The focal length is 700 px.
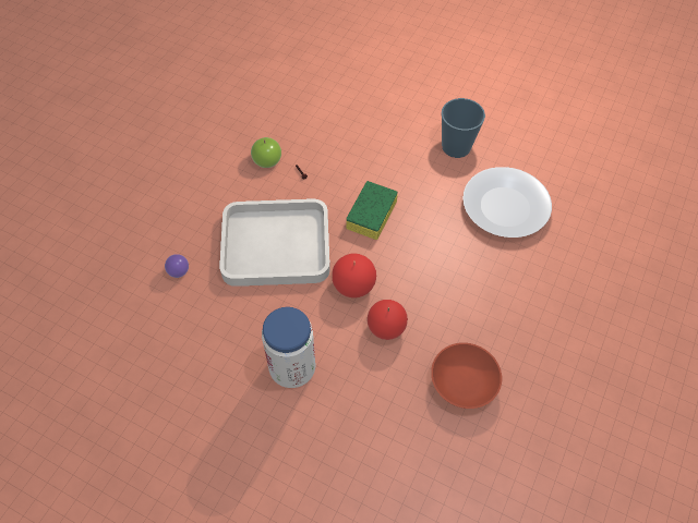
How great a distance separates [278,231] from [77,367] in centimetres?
43.1

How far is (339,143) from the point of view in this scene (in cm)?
145.5

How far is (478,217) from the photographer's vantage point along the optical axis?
1340mm

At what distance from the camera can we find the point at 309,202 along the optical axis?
1339mm

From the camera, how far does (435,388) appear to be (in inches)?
44.77

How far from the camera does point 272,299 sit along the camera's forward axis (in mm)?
1257

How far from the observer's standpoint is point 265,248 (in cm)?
131.1

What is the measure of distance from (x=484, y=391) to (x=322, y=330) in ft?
0.97

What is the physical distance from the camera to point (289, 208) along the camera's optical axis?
1.35 meters

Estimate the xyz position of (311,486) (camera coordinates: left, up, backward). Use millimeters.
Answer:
(58, -349, -1082)

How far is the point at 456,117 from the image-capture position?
142.4cm

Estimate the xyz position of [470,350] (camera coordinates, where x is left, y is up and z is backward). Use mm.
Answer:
(-205, -150, -1185)

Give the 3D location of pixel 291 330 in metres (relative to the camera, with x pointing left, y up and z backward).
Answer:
(0.087, -0.105, -1.056)

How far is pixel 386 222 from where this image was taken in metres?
1.35

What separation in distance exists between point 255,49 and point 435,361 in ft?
2.84

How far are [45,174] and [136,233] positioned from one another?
253 millimetres

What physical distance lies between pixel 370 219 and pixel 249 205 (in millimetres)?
235

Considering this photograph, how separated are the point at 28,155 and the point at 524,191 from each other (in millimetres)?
1010
